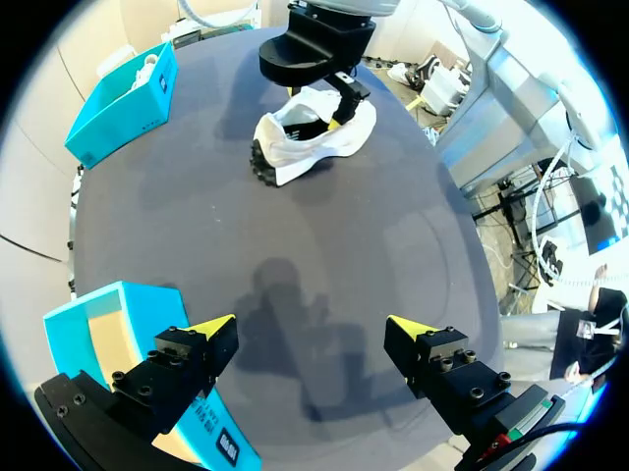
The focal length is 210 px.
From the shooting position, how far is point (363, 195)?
1.214 ft

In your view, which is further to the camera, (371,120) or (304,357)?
(371,120)

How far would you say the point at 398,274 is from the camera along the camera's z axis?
34.0 centimetres

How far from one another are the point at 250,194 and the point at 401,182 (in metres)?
0.300

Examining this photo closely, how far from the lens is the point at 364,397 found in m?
0.275

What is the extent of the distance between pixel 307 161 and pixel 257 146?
0.290 feet

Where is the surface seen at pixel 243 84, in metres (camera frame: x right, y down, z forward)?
(-0.186, -0.417, 0.419)

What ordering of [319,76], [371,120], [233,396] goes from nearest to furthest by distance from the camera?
[319,76] < [233,396] < [371,120]

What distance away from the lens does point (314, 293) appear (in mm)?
313

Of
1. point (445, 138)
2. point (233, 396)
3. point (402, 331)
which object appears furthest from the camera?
point (445, 138)

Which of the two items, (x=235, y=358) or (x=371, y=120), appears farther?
(x=371, y=120)

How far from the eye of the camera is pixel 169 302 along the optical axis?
240 millimetres

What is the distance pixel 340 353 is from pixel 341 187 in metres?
0.285

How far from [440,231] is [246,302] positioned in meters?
0.396

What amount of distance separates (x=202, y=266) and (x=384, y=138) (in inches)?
18.02

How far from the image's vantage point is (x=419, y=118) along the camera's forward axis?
5.263 ft

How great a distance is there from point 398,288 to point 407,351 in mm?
274

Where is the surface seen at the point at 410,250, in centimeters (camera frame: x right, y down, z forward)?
(18.1, 1.9, 35.5)

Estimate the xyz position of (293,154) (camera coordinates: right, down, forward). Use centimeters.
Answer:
(-2.9, -12.9, 29.4)

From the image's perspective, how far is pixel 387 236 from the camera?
0.355m

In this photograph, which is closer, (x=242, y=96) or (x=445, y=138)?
(x=242, y=96)

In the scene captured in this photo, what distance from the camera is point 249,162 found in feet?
1.168

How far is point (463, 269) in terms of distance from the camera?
36.5 centimetres
